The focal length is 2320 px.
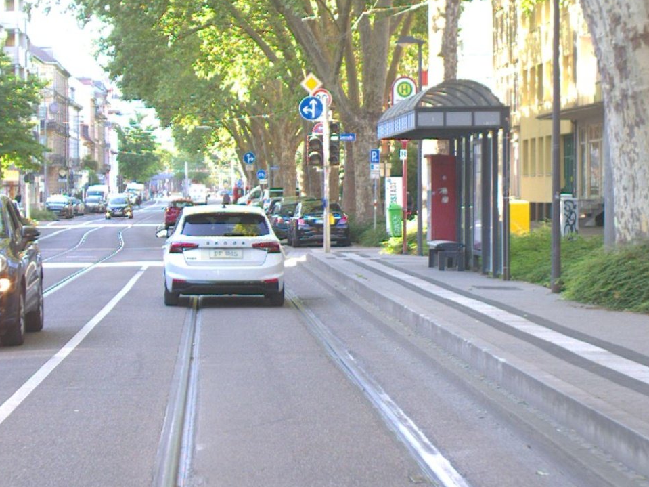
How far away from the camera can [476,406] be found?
16610 mm

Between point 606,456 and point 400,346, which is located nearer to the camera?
point 606,456

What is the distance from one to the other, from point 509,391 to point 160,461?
3.76m

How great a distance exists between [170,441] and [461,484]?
270 centimetres

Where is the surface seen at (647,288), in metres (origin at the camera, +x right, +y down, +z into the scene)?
(3.43, 0.48, 24.81)

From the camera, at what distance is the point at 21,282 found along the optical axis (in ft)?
77.5

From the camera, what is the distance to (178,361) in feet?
69.9

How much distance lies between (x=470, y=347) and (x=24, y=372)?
3.90 meters

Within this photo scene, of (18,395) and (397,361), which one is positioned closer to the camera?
(18,395)

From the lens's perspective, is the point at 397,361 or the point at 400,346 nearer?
the point at 397,361

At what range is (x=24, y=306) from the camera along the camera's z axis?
927 inches

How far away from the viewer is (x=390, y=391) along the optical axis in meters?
18.4

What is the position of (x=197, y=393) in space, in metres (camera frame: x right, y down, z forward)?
(-1.00, 1.17, 18.25)

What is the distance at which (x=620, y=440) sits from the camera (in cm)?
1243

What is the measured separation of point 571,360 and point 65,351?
23.6ft

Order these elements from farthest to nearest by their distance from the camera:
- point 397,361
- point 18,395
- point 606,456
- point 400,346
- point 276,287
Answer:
point 276,287 → point 400,346 → point 397,361 → point 18,395 → point 606,456

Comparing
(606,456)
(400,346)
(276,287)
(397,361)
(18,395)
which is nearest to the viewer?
(606,456)

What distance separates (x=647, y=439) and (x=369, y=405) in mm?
5517

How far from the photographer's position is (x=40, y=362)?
20940 mm

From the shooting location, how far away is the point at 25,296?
919 inches

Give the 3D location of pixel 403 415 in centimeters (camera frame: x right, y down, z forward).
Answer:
(56, 122, 1669)

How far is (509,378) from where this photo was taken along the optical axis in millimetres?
17681

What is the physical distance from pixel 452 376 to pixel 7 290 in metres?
6.11
